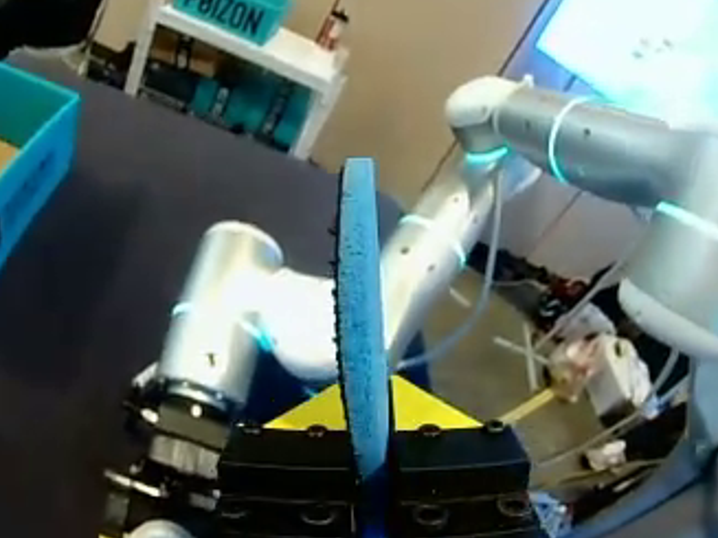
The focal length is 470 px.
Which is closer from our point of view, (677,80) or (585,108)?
(585,108)

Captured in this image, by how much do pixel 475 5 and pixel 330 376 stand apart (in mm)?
1834

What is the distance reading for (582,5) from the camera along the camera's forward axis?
1434mm

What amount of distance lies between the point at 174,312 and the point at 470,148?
1.393ft

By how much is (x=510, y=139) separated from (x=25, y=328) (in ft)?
2.090

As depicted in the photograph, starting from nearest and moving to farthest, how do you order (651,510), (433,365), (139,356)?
(139,356)
(651,510)
(433,365)

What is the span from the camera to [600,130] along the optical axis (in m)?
0.391

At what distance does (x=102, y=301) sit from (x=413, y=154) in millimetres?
1867

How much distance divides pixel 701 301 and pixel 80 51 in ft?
7.165

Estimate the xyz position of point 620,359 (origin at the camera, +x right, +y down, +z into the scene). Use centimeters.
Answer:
(133.2, 50.8, 210.4)

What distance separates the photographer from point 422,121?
208.7 centimetres

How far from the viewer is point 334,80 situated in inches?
63.67

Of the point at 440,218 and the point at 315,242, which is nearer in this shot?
the point at 440,218

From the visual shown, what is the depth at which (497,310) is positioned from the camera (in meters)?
2.376

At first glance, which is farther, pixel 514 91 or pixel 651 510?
pixel 651 510

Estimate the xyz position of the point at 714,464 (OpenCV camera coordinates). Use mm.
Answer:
(441, 271, 424)

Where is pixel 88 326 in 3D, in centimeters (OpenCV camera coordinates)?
(-33.5, 8.1, 50.7)

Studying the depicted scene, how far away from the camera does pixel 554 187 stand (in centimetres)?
236.1

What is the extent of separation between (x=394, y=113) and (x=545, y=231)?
1.168m

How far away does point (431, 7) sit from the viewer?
174.9 cm

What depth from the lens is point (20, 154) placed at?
43.7 cm

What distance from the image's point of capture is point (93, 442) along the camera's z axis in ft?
1.372

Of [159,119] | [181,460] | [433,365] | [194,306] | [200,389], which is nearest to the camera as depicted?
[181,460]
